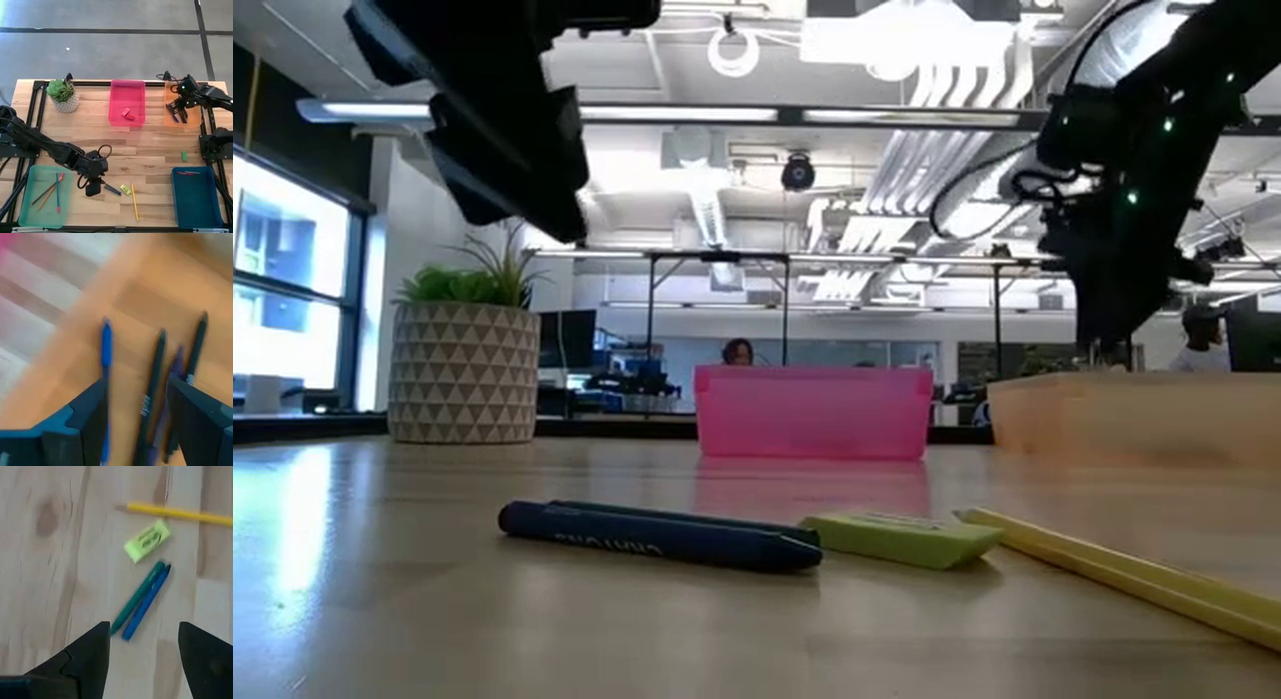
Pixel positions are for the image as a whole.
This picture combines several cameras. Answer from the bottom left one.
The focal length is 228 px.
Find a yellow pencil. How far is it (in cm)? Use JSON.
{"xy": [190, 513], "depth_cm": 24.4}
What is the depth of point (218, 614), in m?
0.240
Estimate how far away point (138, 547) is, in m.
0.219
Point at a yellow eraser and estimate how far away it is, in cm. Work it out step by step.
Pixel: (147, 541)
Opposite edges: (141, 531), (155, 549)
Size in pixels = sqrt((155 - 141)**2 + (549 - 531)**2) = 23 px
Real size ~ 2.2 cm
Depth = focal length * real size / size in pixels = 228 * 2.2 / 23 = 21.8 cm
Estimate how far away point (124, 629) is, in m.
0.206
